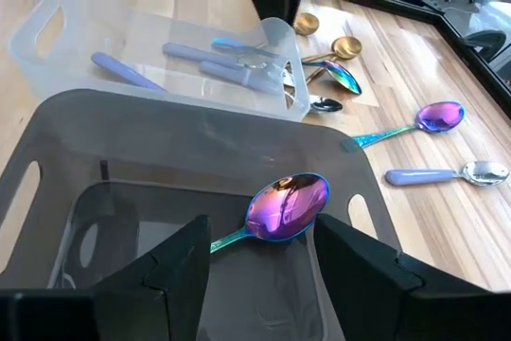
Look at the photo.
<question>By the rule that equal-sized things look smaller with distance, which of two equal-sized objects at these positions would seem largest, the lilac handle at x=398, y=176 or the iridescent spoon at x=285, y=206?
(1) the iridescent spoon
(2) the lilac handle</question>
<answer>1</answer>
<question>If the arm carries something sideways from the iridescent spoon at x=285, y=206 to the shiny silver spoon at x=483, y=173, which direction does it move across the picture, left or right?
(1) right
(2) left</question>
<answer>1</answer>
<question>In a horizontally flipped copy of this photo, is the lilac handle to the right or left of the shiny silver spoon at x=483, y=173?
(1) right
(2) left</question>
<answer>1</answer>
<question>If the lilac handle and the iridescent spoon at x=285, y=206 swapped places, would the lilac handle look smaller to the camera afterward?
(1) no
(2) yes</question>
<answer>1</answer>
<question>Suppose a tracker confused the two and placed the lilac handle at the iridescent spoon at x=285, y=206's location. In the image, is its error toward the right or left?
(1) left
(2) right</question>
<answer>1</answer>
